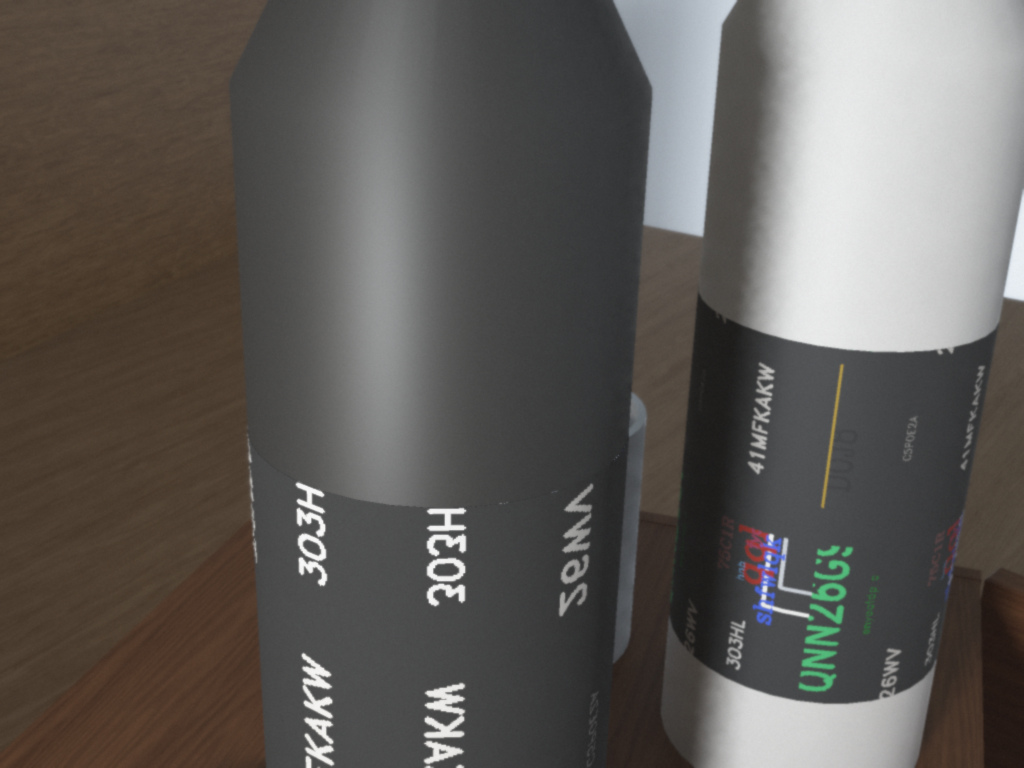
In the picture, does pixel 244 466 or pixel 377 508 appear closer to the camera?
pixel 377 508

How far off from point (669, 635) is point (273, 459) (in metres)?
0.20

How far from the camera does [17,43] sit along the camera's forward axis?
11.994ft

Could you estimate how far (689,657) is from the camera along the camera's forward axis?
0.42 m

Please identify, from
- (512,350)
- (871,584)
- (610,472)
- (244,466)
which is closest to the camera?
(512,350)

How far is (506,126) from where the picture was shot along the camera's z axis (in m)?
0.24

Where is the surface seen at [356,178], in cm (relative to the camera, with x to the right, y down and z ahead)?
(-2.9, -3.8, 23.9)

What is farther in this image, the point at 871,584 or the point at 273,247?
the point at 871,584

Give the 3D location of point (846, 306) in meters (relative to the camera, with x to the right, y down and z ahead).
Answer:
(0.089, -0.021, 0.348)

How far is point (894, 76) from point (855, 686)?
0.598 feet

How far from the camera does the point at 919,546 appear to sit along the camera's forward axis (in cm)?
38.1

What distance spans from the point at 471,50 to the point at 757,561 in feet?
0.67

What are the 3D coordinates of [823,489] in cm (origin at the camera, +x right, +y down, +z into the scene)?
(8.8, 3.0, 36.9)

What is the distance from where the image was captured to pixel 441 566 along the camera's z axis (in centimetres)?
26.9

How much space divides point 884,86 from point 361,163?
0.15 metres

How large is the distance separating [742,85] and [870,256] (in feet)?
0.19

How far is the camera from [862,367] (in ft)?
1.16

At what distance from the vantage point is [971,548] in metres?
2.97

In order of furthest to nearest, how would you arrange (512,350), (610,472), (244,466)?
(244,466)
(610,472)
(512,350)

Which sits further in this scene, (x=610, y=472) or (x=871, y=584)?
(x=871, y=584)

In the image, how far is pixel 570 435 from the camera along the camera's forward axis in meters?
0.27

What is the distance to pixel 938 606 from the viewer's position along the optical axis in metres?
0.40

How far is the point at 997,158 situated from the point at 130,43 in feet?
13.50
